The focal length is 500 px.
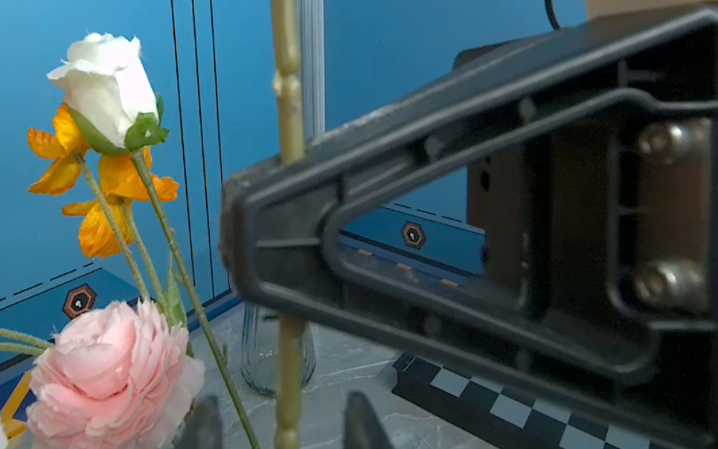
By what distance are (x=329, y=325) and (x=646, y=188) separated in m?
0.057

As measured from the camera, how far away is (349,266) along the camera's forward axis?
78 mm

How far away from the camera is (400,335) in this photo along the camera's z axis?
0.083m

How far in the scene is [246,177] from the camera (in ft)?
0.252

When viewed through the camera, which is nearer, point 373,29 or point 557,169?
point 557,169

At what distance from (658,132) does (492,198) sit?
33mm

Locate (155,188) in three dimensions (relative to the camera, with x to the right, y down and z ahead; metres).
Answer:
(-0.115, -0.019, 0.268)

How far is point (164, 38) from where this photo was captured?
2.159ft

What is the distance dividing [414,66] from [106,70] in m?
0.634

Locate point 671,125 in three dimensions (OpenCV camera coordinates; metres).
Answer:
(0.047, -0.015, 0.083)

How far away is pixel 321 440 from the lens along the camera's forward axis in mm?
633

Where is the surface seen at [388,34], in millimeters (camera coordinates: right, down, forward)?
(45, -293, 801)

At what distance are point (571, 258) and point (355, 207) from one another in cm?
4.3

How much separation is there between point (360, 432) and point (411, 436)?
1.960 ft

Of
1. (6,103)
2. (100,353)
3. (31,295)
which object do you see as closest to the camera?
(100,353)

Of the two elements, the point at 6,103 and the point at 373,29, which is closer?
the point at 6,103

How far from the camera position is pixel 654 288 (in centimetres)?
9.1

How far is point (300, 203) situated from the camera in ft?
0.246

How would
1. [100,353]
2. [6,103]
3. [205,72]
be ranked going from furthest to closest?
[205,72], [6,103], [100,353]

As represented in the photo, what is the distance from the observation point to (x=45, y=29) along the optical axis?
20.58 inches

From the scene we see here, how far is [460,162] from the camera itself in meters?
0.079

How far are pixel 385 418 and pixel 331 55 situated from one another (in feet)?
1.804
